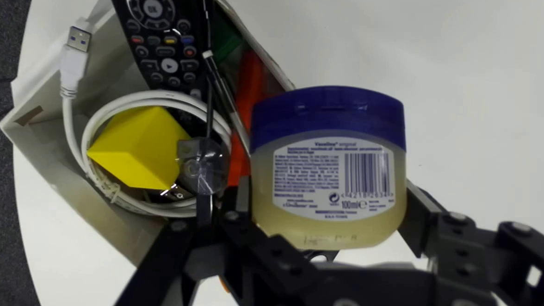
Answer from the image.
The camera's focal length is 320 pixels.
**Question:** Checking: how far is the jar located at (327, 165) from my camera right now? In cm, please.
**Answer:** about 13.4 cm

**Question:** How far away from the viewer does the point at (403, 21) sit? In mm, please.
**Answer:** about 288 mm

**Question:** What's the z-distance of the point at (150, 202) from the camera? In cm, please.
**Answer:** about 28.2 cm

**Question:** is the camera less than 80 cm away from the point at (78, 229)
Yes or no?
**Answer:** yes

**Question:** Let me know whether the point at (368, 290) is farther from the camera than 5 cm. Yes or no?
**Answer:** yes

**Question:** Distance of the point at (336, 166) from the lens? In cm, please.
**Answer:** about 13.4 cm

